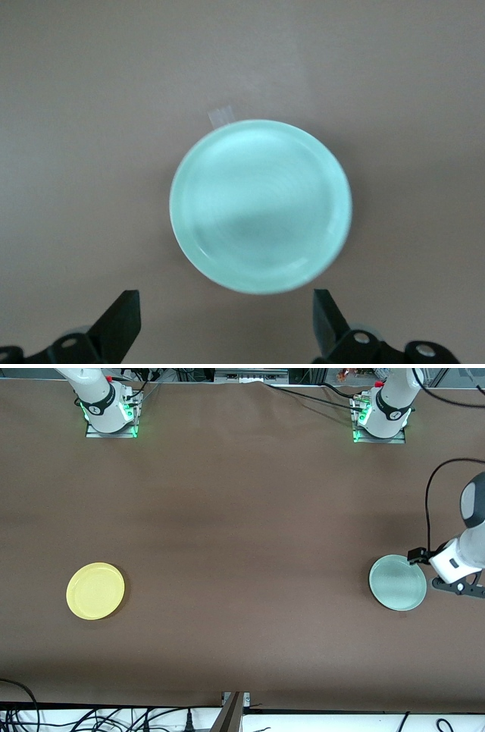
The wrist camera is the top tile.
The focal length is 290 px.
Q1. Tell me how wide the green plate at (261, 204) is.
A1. 191 mm.

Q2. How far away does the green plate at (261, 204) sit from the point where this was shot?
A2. 315 mm.

